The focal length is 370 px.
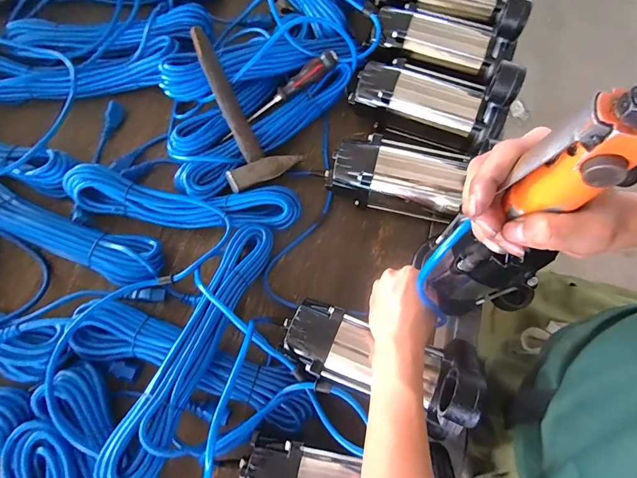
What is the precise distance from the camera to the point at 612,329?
1.256 ft

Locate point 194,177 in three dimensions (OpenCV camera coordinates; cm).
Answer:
(-18.9, -9.5, 58.2)

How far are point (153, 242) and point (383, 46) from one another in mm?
498

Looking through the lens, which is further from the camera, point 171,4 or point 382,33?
point 171,4

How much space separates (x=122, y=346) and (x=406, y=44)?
2.106 ft

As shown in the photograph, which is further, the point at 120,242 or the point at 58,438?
the point at 120,242

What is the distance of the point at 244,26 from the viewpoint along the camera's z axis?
2.347 ft

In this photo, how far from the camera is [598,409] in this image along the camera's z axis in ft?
0.980

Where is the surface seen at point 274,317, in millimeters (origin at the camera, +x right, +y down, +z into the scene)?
(-62, 114, 540)

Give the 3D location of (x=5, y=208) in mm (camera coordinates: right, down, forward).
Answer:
(-467, -46, 584)

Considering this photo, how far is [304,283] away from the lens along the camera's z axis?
22.54 inches

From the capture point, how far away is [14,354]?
50.3 cm

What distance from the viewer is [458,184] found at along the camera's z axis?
0.529m

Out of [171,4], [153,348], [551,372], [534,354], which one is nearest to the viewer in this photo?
[551,372]

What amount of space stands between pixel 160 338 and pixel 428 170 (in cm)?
44.6

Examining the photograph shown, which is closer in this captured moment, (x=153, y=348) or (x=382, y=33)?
(x=153, y=348)

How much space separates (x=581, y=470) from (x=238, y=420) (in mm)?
394

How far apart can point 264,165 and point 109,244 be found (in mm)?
254

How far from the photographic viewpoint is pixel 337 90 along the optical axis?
0.631m

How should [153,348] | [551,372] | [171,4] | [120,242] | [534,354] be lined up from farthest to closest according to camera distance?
[171,4], [120,242], [153,348], [534,354], [551,372]

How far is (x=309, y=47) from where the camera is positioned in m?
0.618

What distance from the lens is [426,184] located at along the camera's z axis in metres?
0.535

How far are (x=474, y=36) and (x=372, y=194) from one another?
0.328 metres
